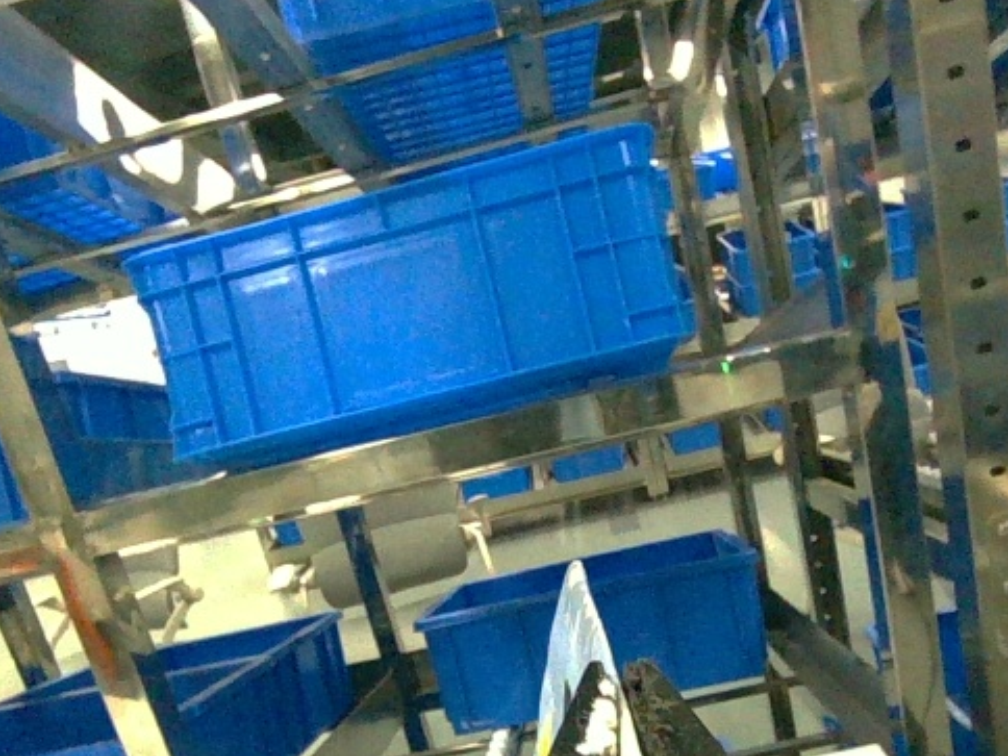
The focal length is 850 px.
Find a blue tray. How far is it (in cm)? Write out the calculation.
Pixel: (507, 282)
Edges: (164, 368), (665, 241)
Size in pixels = sqrt((665 - 164)**2 + (368 - 241)**2) = 517 px
Real size ~ 38.5 cm
Depth = focal length * real size / size in pixels = 850 * 38.5 / 517 = 63.3 cm
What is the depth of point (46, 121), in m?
0.75
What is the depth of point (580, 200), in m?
0.61
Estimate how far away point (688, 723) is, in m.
0.08
